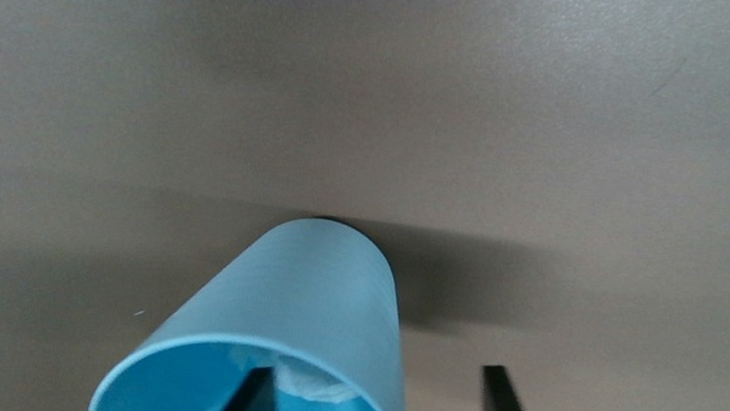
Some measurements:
For alignment with the light-blue cup at (303, 306), the direction of travel is left.
Relative to where the jaws point in the wrist view, the light-blue cup at (303, 306) is 3.9 centimeters up.
